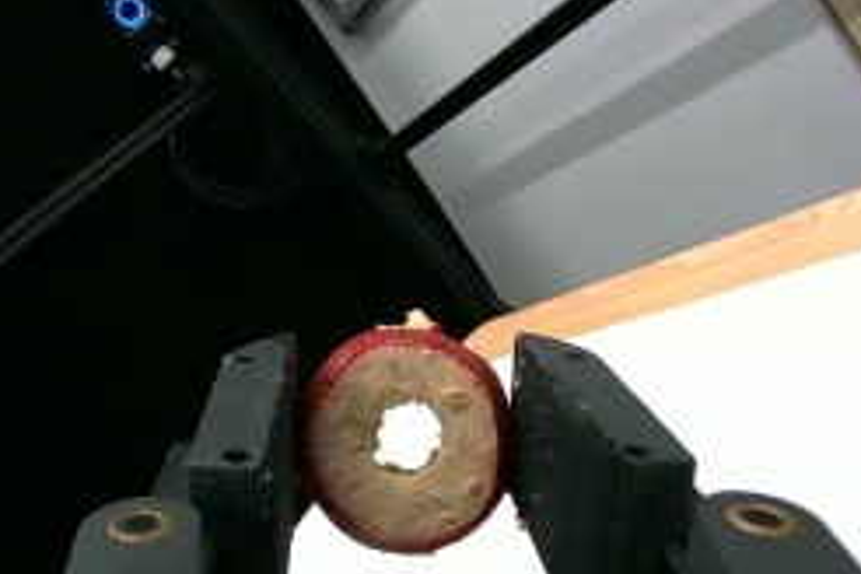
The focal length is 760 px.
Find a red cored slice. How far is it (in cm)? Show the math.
Location: (400, 509)
Edge pixels: (306, 432), (505, 432)
Size in the image = 505 - 306 = 199 px
Real size ≈ 2.6 cm
Depth = focal length · real size / size in the image = 760 · 2.6 / 199 = 9.9 cm
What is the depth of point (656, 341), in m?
0.400
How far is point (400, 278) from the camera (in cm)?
156.1
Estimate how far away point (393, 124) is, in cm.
173.3
